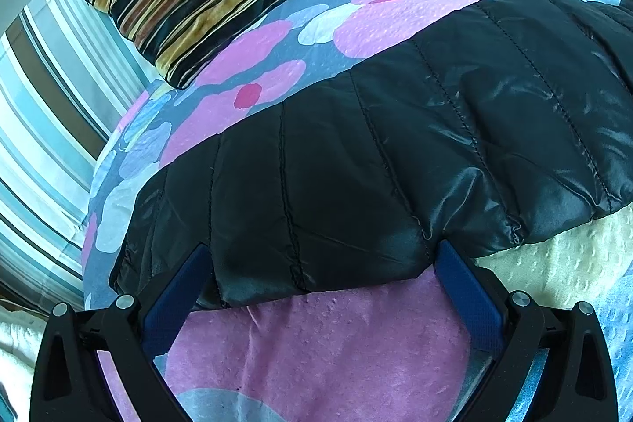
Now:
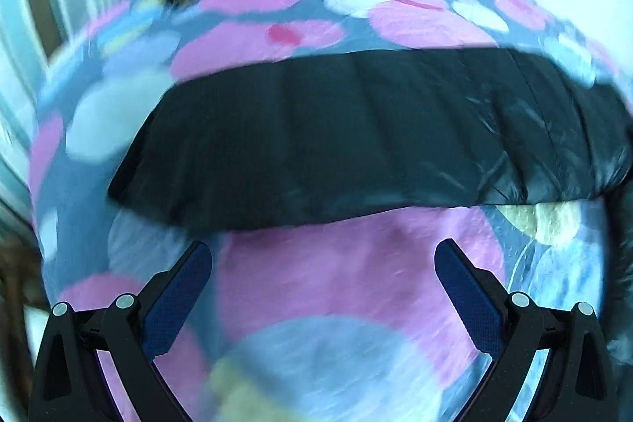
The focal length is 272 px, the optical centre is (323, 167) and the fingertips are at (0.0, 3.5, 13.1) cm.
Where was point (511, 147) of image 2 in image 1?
[496, 157]
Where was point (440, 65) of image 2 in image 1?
[385, 73]
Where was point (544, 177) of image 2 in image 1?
[561, 189]
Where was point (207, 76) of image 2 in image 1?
[168, 165]
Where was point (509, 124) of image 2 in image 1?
[490, 121]
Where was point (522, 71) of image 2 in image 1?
[504, 29]
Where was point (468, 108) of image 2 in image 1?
[419, 121]
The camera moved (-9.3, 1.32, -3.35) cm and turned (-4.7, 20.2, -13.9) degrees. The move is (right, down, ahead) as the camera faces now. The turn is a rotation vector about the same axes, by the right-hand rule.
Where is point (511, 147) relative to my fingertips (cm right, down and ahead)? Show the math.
Match in image 1: (496, 157)
Lens distortion: too large to triangulate
Depth ≈ 15.3 cm
Right of the camera ≈ 12.8 cm
Down from the camera ≈ -1.4 cm
From the fingertips = (right, down, depth) - fingertips = (12.8, -1.4, 15.3) - (0.0, 3.5, 13.1) = (12.8, -4.9, 2.2) cm
Between the fingers? no
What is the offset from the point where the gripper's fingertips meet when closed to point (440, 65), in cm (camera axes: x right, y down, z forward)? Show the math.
Match in image 1: (385, 73)
Lens distortion: too large to triangulate
Depth ≈ 18.6 cm
Right of the camera ≈ 9.0 cm
Down from the camera ≈ -7.9 cm
From the fingertips = (right, down, depth) - fingertips = (9.0, -7.9, 18.6) - (0.0, 3.5, 13.1) = (9.0, -11.4, 5.5) cm
Between the fingers? no
